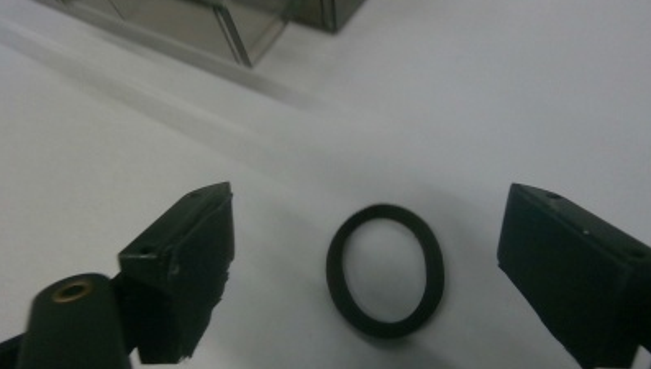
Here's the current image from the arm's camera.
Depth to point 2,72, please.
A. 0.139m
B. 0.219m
B. 0.219m
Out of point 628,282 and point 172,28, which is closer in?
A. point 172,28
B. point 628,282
B. point 628,282
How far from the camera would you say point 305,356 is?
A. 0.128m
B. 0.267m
A. 0.128m
